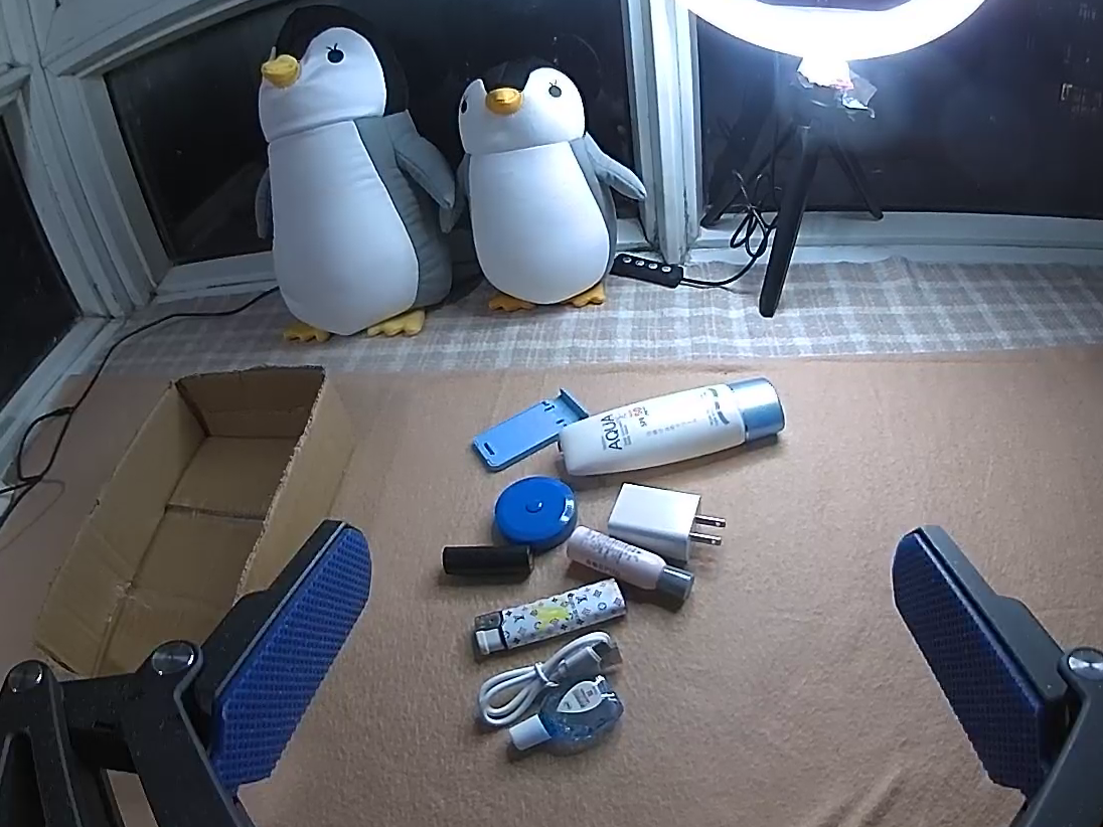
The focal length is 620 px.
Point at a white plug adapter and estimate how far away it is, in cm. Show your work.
Pixel: (662, 522)
Endpoints: (658, 554), (674, 491)
Size in pixels = √((674 - 658)² + (554 - 491)²) = 65 px
Physical size ≈ 3.7 cm
Distance = focal length · physical size / size in pixels = 620 · 3.7 / 65 = 35.3 cm
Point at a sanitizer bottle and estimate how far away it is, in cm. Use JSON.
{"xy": [584, 713], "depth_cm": 25.4}
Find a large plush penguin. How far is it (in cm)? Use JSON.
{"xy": [360, 255], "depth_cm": 48.7}
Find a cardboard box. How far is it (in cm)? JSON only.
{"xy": [231, 468], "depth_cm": 40.3}
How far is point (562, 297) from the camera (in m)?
0.54
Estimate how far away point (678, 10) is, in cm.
45.1
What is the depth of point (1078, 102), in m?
0.50
